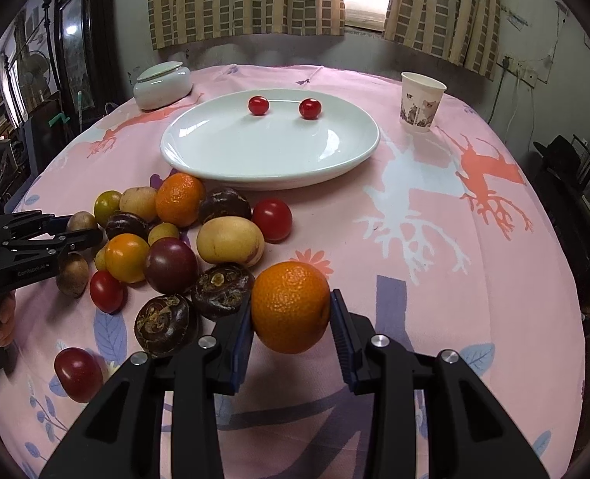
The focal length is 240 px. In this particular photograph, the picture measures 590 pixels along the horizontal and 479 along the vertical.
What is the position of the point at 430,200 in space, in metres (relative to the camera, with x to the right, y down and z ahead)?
(0.137, -0.039, 0.212)

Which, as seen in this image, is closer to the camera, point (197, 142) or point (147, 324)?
point (147, 324)

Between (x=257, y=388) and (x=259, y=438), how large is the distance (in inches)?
1.32

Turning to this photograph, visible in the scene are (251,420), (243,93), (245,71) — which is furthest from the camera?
(245,71)

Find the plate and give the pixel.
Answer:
(205, 166)

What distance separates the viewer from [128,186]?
0.763 feet

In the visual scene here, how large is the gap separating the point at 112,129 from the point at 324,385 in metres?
0.549

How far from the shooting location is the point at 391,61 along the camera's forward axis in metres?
0.716

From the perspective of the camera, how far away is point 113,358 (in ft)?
0.397

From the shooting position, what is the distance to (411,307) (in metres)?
0.150

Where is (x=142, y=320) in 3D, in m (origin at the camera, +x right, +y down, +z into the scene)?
(-0.098, 0.052, 0.123)

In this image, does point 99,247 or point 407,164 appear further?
point 407,164

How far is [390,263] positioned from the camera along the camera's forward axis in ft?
0.564

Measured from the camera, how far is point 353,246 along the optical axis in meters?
0.183

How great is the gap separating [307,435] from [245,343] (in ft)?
0.255

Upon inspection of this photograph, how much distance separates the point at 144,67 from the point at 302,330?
157.0 cm

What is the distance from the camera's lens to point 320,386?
12.2 cm

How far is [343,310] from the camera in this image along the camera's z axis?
9.4 cm
